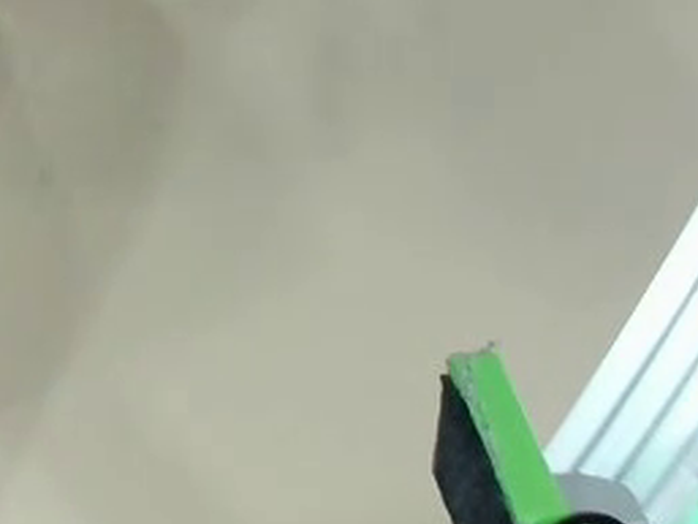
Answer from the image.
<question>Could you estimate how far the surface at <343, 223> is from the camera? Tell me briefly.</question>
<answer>Looks like 462 mm.</answer>
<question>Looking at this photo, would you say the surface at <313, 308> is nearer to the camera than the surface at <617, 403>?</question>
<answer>Yes.</answer>
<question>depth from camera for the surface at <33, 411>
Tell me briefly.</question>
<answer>491 mm from the camera.</answer>
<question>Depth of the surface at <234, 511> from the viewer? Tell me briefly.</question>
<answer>Close to 497 mm.</answer>
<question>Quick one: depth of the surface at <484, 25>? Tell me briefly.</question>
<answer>440 mm or so.</answer>
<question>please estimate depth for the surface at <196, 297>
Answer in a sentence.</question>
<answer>The depth is 473 mm.</answer>
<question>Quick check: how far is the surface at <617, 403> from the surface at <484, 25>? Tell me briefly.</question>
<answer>Around 296 mm, point to point.</answer>
